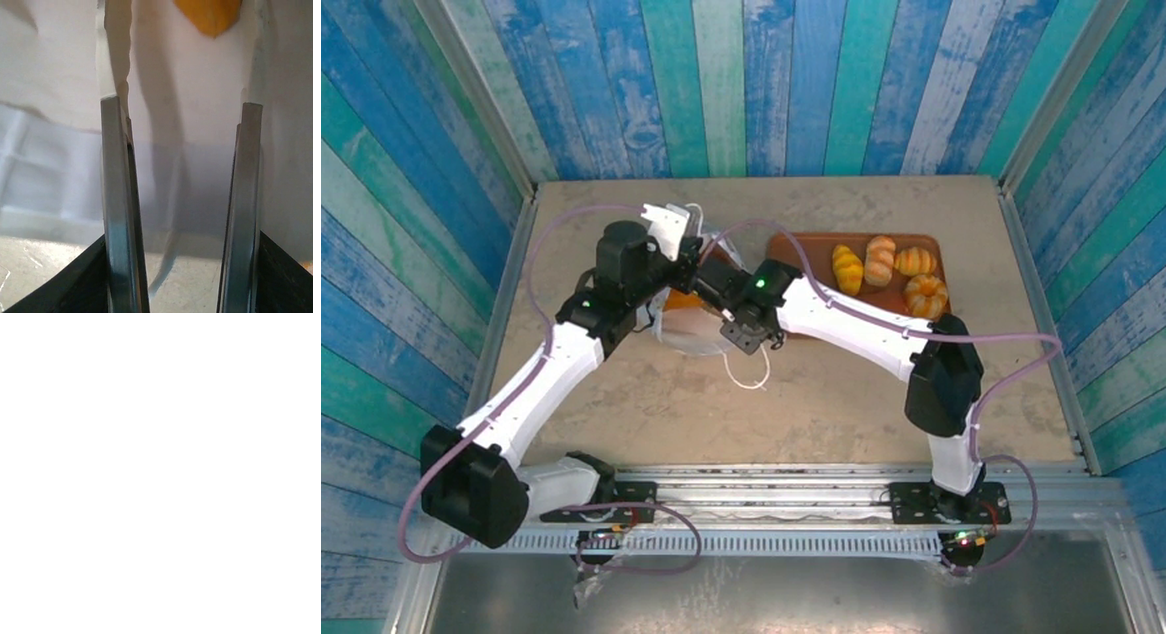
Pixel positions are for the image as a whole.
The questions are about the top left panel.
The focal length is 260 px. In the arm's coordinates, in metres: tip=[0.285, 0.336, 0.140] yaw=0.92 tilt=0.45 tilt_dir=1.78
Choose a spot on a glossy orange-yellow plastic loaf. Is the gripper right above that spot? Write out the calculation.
Glossy orange-yellow plastic loaf: at (209, 14)
Spot straight below the gripper: (138, 172)
Gap right in the picture: about 0.057 m
Gap up in the picture: about 0.126 m
Picture right, in the arm's axes = (cos(yaw), sin(yaw)) = (cos(0.92), sin(0.92)) = (0.606, 0.796)
Picture up, in the arm's axes = (-sin(yaw), cos(yaw)) = (-0.796, 0.606)
Move = gap right * picture right + gap up * picture up = 0.057 * (0.606, 0.796) + 0.126 * (-0.796, 0.606) = (-0.066, 0.122) m
New position = tip + move = (0.285, 0.336) + (-0.066, 0.122) = (0.219, 0.458) m
Length of the move = sqrt((-0.066)^2 + 0.122^2) = 0.139 m
Lined up (within 0.02 m)? 0.139 >= 0.02, so no
